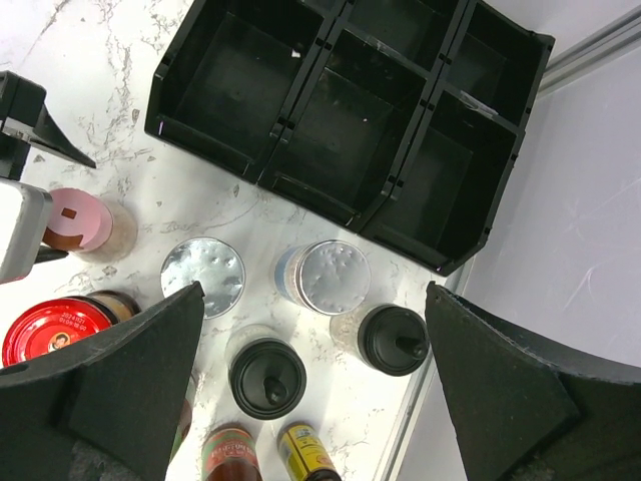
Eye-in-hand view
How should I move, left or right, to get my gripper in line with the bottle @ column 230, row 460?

To center on the bottle @ column 230, row 460, the arm must translate left.

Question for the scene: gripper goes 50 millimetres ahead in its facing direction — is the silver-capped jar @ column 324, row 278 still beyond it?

yes

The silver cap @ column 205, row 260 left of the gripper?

yes

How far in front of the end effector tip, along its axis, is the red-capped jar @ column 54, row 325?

The fingertips would draw even with the red-capped jar @ column 54, row 325 after a forward move of 4.4 centimetres.

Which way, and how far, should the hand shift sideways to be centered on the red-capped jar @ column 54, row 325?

Lining my fingers up with the red-capped jar @ column 54, row 325 takes a sideways move of 17.2 centimetres left.

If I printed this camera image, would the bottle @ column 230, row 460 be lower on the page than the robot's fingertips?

Yes.

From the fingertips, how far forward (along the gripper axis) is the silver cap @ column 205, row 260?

The forward offset of the silver cap @ column 205, row 260 from the gripper's fingertips along the tool axis is 8.5 centimetres.

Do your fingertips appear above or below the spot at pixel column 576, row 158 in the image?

The fingertips appear below the spot at pixel column 576, row 158 in the image.

